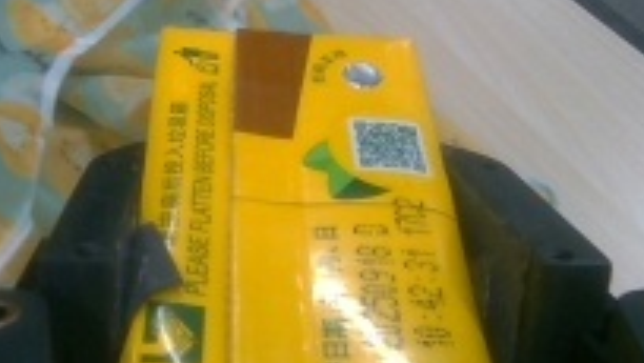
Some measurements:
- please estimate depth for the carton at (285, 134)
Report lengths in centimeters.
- About 9.3 centimeters.
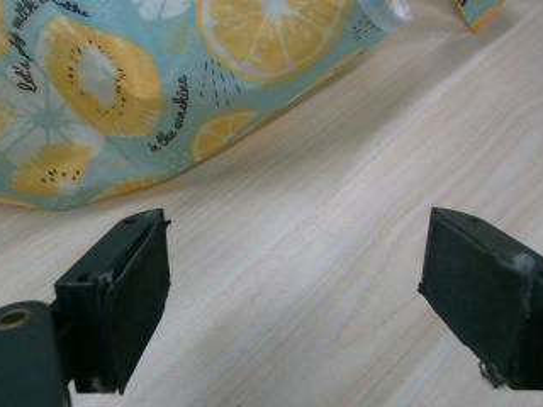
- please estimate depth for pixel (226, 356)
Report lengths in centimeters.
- About 12.7 centimeters.
